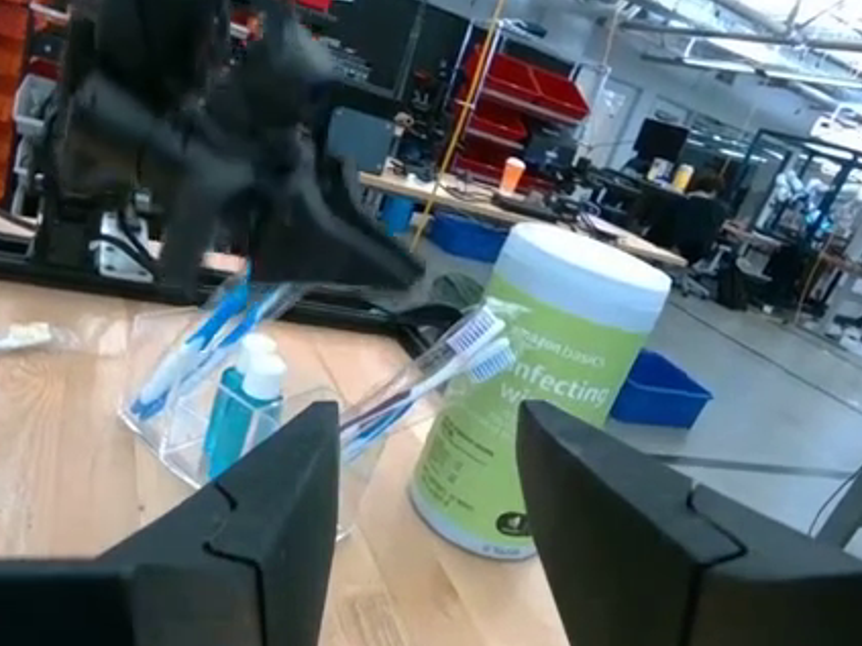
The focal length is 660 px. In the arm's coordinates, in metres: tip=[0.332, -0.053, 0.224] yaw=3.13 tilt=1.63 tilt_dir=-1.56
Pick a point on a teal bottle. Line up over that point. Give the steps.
Teal bottle: at (243, 402)
Spot straight below the gripper: below the picture
Error right in the picture ~ -0.049 m
Error up in the picture ~ 0.266 m
Picture right, in the arm's axes = (cos(yaw), sin(yaw)) = (cos(3.13), sin(3.13)) = (-1.000, 0.012)
Picture up, in the arm's axes = (-sin(yaw), cos(yaw)) = (-0.012, -1.000)
Move = error right * picture right + error up * picture up = -0.049 * (-1.000, 0.012) + 0.266 * (-0.012, -1.000) = (0.046, -0.267) m
Target = tip + move = (0.332, -0.053) + (0.046, -0.267) = (0.378, -0.320) m
Distance to move = sqrt(0.046**2 + (-0.267)**2) = 0.271 m
Already lined up (within 0.02 m)? 0.271 >= 0.02, so no
